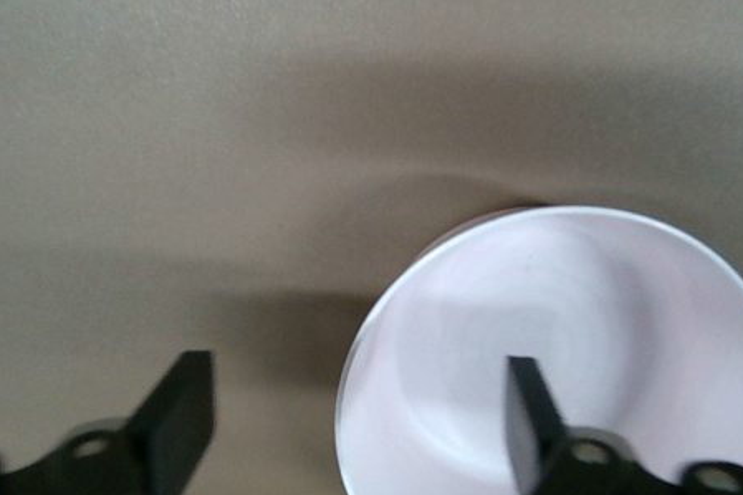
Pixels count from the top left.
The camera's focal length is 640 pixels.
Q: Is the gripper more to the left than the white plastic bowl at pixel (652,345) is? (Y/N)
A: Y
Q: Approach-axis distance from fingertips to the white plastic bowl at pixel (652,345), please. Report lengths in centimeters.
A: Approximately 4.6cm.
